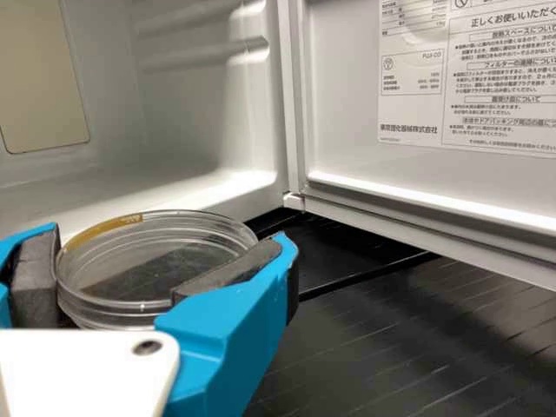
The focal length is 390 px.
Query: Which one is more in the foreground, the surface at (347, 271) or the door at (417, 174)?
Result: I'd say the door at (417, 174).
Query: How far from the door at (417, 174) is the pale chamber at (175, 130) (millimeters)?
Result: 367 millimeters
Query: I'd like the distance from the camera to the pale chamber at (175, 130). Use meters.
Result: It's 0.554 meters away.
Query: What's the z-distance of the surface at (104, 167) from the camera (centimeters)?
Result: The depth is 56.6 centimeters.
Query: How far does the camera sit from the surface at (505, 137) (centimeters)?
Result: It's 23.8 centimeters away.
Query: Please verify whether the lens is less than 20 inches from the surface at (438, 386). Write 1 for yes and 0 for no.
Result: 1
